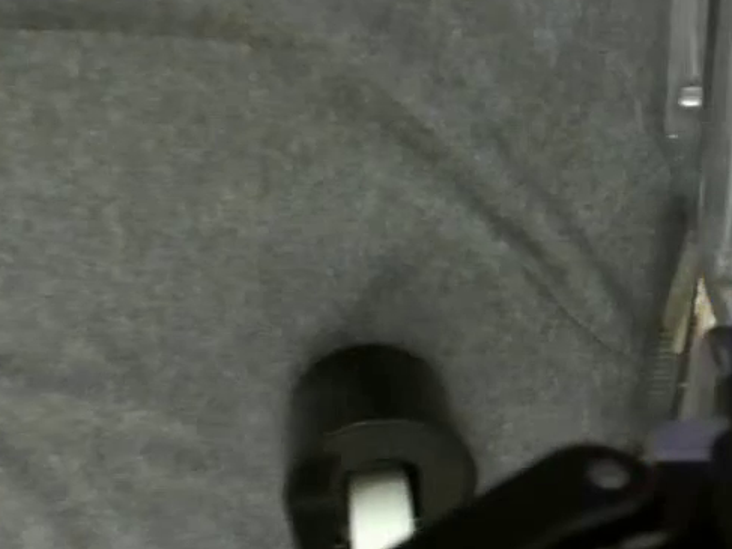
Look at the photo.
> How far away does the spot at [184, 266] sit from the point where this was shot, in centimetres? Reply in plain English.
From the viewpoint of this photo, the spot at [184, 266] is 39.7 cm away.
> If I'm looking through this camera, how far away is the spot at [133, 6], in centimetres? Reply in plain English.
The distance between the lens and the spot at [133, 6] is 35.6 cm.
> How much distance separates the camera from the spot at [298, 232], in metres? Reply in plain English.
From the viewpoint of this photo, the spot at [298, 232] is 0.393 m away.
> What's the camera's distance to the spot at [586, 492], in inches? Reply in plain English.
The camera is separated from the spot at [586, 492] by 4.5 in.
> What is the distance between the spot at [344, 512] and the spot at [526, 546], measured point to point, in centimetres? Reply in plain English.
distance from the spot at [344, 512] to the spot at [526, 546] is roughly 27.1 cm
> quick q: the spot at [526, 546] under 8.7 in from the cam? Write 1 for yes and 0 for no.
1
